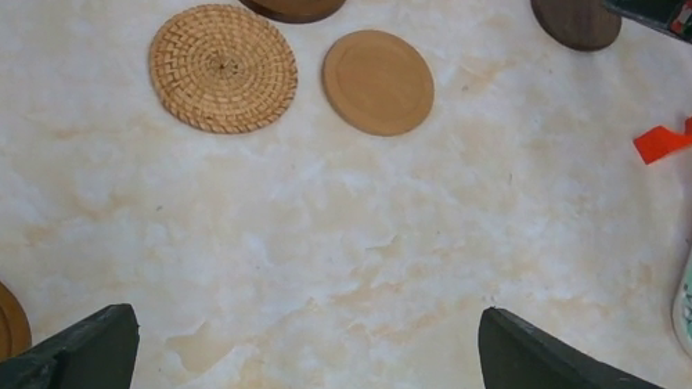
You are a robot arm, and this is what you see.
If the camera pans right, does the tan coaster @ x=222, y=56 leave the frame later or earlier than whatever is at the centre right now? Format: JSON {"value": "earlier"}
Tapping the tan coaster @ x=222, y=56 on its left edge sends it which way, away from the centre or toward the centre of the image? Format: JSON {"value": "toward the centre"}
